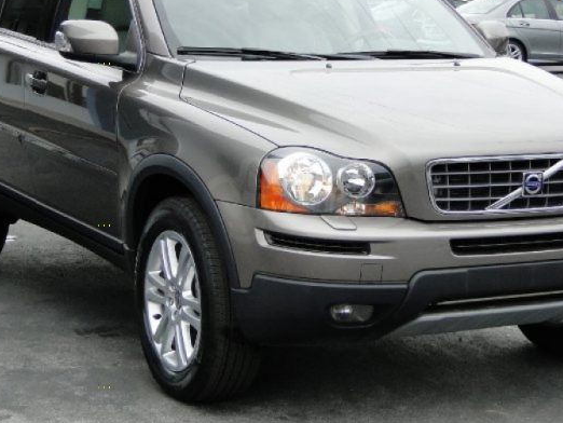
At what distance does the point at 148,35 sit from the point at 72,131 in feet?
2.18

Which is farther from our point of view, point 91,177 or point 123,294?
point 123,294

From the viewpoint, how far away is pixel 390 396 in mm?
5215

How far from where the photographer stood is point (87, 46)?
5538mm

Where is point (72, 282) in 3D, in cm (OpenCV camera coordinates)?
(-112, 38, 725)

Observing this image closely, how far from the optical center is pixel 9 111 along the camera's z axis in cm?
668

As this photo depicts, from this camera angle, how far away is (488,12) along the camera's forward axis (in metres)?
24.7

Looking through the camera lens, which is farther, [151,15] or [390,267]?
[151,15]

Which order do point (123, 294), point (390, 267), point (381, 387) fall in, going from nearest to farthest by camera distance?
point (390, 267)
point (381, 387)
point (123, 294)

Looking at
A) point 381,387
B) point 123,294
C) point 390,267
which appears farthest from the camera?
point 123,294

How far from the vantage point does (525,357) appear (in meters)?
5.81

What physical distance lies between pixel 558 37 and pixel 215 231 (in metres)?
21.2

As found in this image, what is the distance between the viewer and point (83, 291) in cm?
702

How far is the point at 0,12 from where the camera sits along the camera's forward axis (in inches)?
281

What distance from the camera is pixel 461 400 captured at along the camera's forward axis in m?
5.17

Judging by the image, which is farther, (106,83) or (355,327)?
(106,83)

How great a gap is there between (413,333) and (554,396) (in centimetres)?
86

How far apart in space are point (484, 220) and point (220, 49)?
1465mm

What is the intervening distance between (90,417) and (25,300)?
1.99m

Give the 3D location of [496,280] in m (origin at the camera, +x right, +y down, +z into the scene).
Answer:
(0.74, 0.23, 4.62)

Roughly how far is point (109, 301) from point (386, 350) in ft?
5.31

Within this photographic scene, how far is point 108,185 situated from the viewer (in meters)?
5.68

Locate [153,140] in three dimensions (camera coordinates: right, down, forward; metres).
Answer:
(-0.49, -0.27, 5.23)
